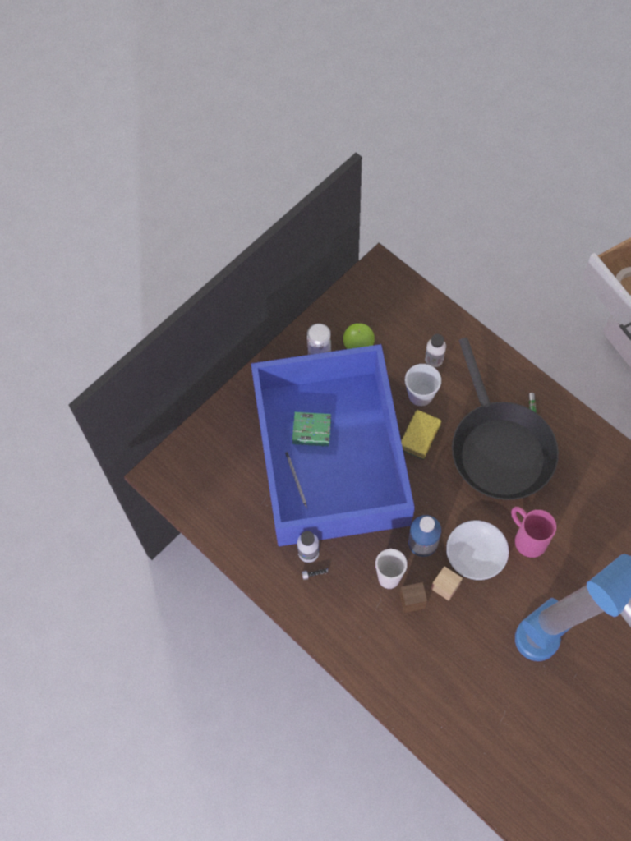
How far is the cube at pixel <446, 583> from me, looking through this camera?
8.0 feet, roughly.
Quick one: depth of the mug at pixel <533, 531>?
8.2 feet from the camera.
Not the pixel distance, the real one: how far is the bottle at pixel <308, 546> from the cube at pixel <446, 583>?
Close to 1.0 feet.
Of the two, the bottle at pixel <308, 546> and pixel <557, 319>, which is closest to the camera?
Pretty sure it's the bottle at pixel <308, 546>.
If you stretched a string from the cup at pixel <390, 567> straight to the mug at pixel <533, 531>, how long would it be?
About 1.1 feet, straight-line.
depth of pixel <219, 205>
I'd say 12.6 feet.
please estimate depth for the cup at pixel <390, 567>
Approximately 8.1 feet.
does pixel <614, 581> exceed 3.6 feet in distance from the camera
Yes
